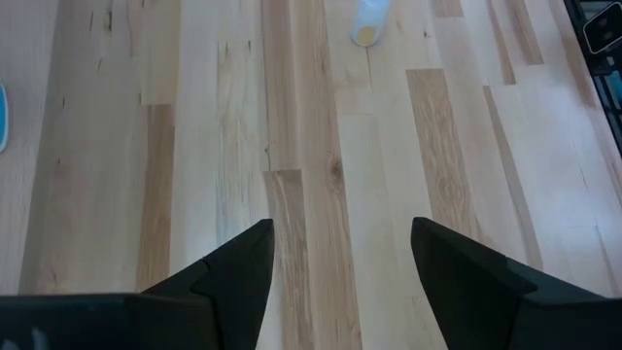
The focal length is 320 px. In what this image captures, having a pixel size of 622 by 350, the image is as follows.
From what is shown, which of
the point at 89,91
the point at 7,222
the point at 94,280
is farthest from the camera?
the point at 89,91

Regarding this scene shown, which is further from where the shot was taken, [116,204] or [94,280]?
[116,204]

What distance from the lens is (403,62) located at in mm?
372

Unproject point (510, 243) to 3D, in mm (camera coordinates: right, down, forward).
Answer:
(201, 67, 319)

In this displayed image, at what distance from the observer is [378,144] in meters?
0.34

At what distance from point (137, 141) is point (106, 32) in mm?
146

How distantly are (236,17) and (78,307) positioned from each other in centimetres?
40.5

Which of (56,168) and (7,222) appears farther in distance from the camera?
(56,168)

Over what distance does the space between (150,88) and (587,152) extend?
0.49 meters

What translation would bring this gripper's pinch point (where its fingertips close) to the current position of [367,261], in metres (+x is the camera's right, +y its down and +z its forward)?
(0.042, 0.061, 0.197)

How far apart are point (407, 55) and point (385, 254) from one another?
0.769 feet

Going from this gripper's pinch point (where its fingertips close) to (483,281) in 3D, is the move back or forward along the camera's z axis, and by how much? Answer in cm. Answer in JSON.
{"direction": "back", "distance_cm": 4.3}

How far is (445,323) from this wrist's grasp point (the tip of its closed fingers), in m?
0.04

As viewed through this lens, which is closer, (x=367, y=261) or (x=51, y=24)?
(x=51, y=24)

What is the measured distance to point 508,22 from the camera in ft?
1.31

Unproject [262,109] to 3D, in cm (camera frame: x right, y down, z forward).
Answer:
(-5.6, -7.6, 34.5)

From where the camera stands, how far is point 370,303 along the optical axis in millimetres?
295

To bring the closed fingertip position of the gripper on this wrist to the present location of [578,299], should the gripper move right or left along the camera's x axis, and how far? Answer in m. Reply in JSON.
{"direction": "right", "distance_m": 0.036}

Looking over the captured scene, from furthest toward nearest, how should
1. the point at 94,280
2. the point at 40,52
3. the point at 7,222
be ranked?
the point at 94,280 → the point at 40,52 → the point at 7,222

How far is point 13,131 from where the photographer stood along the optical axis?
0.558ft

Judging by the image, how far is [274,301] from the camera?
0.956ft

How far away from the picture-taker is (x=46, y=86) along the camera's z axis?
0.18 m

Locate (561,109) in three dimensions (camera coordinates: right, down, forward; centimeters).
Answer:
(29.1, -8.1, 36.6)

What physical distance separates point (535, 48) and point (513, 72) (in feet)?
0.17

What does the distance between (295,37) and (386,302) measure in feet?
1.01

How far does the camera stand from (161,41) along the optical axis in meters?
0.36

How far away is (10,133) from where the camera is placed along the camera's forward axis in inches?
6.68
